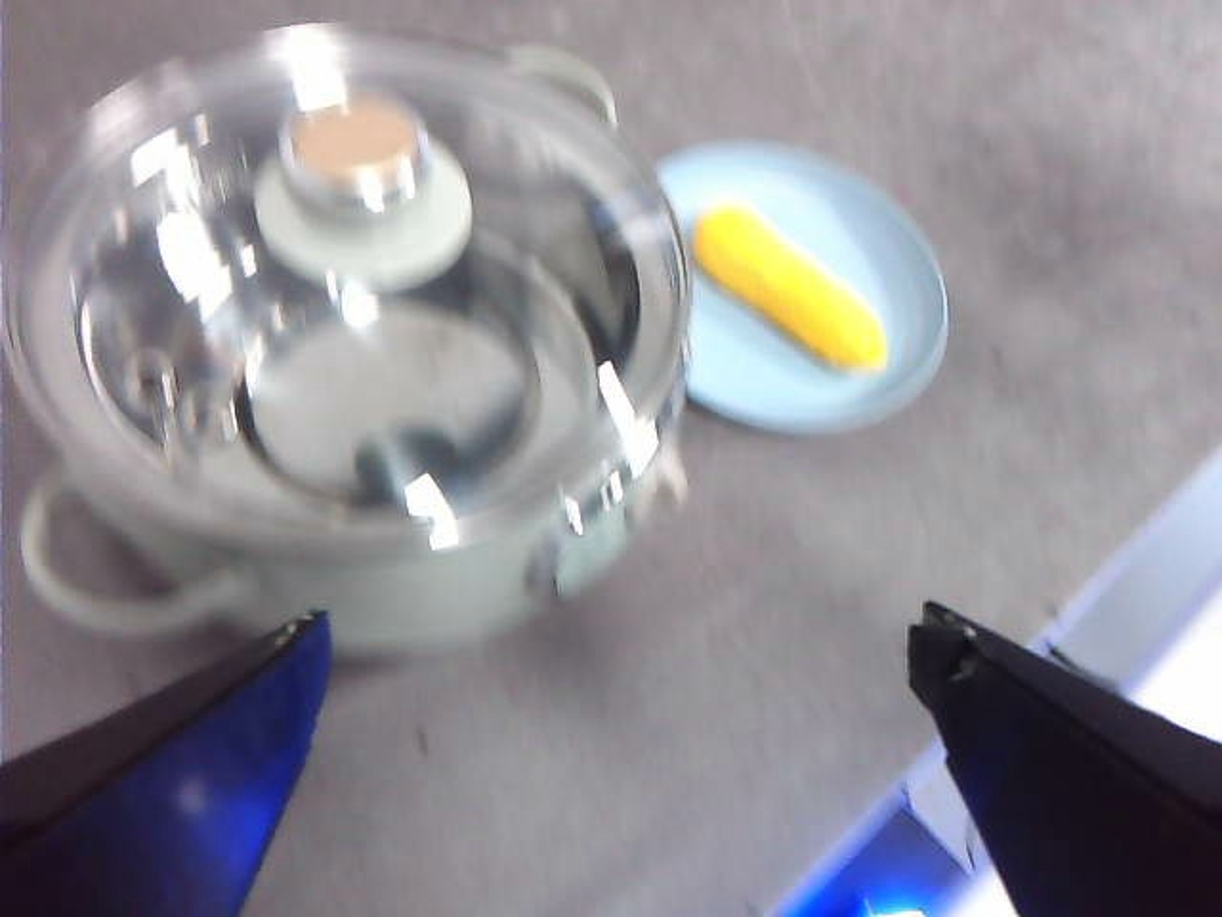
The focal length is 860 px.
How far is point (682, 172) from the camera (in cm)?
53.4
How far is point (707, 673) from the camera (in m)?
0.407
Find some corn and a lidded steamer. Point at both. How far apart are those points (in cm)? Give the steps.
Corn: at (787, 287), depth ~ 47.9 cm
Lidded steamer: at (346, 344), depth ~ 41.6 cm
Gap in the image plane ~ 22.7 cm
Depth gap = 47.9 - 41.6 = 6.3 cm
Straight-line distance = sqrt(gap in the image plane**2 + depth gap**2) = sqrt(22.7**2 + 6.3**2) = 23.6 cm
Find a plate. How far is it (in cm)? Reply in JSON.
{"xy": [907, 352], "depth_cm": 49.0}
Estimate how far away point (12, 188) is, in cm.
47.3
